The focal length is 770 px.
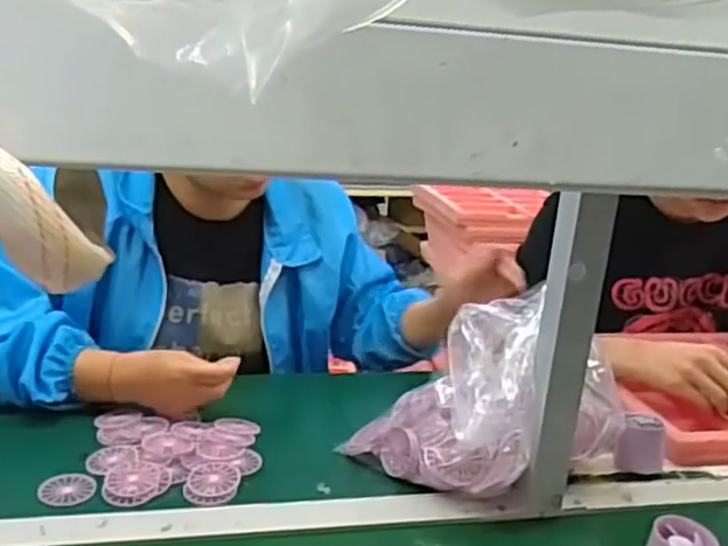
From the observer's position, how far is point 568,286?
2.280 feet

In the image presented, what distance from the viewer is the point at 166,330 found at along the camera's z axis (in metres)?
1.000

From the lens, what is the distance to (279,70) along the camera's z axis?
193 millimetres

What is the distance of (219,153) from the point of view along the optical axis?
197 mm

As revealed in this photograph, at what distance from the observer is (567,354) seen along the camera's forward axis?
28.13 inches

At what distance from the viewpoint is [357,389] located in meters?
1.186

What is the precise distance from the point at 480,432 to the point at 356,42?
613 mm

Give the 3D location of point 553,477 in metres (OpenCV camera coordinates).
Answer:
(0.186, 0.201, 0.755)

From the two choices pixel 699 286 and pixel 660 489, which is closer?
pixel 660 489

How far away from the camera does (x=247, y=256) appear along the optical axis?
1.043 meters

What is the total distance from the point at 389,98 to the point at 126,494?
63.7cm

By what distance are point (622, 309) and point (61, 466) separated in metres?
0.845

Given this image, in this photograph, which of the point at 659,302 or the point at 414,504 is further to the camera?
the point at 659,302

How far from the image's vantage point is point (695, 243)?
1165 millimetres

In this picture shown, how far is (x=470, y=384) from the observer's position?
2.669 feet

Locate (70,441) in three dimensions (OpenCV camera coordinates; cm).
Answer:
(-31.5, 18.1, 82.6)

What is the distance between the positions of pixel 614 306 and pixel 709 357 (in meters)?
0.310

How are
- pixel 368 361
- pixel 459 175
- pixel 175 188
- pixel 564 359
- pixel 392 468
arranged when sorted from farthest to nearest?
pixel 368 361 > pixel 175 188 > pixel 392 468 > pixel 564 359 > pixel 459 175

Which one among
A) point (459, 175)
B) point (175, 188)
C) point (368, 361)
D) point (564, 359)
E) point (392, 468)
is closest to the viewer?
point (459, 175)

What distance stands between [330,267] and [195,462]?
367 mm

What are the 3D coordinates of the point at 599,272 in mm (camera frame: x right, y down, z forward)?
(212, -1, 693)

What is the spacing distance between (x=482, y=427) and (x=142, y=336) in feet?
1.528

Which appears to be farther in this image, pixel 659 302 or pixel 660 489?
pixel 659 302
